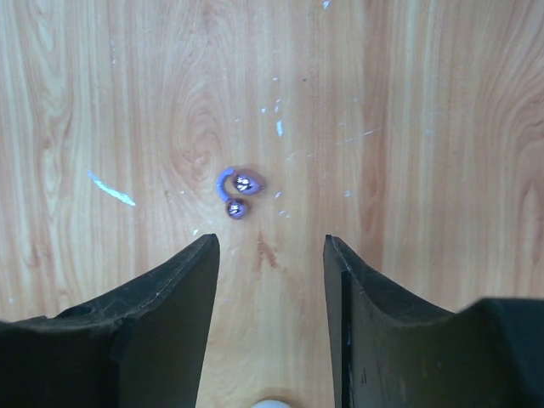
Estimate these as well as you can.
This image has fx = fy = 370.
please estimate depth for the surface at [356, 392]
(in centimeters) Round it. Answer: 7 centimeters.
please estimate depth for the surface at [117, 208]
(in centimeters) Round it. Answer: 22 centimeters.
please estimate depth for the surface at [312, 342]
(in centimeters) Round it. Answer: 23 centimeters.
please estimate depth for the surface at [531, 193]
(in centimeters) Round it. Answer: 21 centimeters.
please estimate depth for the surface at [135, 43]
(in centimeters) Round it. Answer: 20 centimeters.
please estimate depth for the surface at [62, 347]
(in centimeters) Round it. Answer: 5 centimeters.
